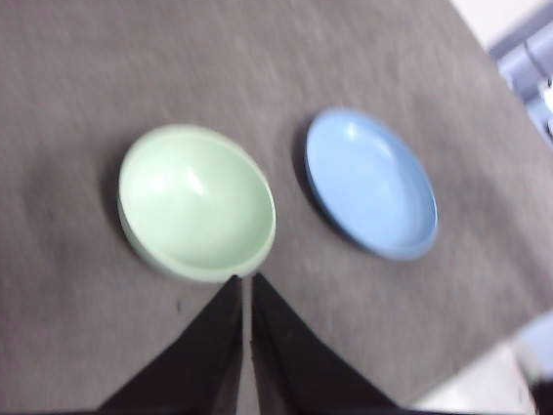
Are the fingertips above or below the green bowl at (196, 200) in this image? below
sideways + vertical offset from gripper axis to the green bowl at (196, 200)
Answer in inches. 1.9 to the left, then 3.5 down
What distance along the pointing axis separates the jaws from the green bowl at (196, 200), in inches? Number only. 10.6
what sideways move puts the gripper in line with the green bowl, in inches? 1.9 to the left
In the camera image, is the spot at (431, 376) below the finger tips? yes
